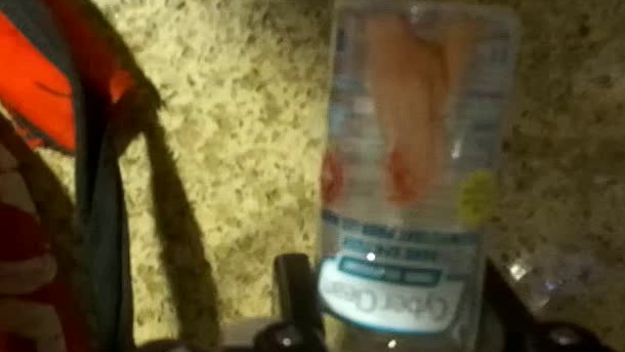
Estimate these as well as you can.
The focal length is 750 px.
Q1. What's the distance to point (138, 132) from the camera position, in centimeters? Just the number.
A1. 22.8

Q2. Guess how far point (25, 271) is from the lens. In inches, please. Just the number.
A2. 8.9

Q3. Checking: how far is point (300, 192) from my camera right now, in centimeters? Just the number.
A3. 23.2

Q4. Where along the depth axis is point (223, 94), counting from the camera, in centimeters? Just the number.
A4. 22.5

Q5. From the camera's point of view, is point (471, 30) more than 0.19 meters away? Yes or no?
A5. no

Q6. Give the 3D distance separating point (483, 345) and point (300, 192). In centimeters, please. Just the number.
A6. 9.5

